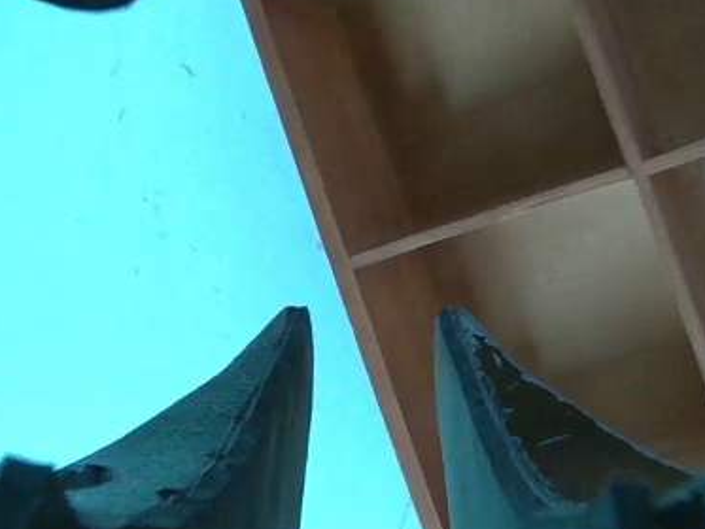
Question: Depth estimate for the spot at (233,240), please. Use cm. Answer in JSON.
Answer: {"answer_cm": 30.8}

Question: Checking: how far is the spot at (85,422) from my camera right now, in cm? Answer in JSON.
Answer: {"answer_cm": 36.2}

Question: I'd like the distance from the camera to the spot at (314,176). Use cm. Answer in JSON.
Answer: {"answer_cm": 23.0}

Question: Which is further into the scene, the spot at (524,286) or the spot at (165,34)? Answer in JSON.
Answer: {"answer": "spot at (165,34)"}

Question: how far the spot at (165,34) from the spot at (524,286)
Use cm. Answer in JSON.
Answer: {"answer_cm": 16.5}

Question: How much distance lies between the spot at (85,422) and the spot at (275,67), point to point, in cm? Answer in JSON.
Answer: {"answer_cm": 20.4}

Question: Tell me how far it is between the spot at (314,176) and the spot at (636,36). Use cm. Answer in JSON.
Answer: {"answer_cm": 10.0}

